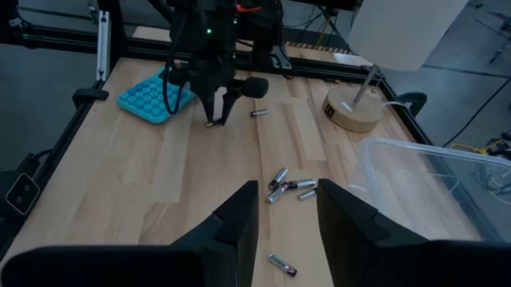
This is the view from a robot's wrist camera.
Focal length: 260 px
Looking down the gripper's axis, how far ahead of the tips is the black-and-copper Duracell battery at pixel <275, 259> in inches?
7.5

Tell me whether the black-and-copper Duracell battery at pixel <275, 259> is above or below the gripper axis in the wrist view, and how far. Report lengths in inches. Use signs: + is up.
-8.8

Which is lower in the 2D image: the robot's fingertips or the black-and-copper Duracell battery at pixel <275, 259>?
the black-and-copper Duracell battery at pixel <275, 259>

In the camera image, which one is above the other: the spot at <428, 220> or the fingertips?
the fingertips

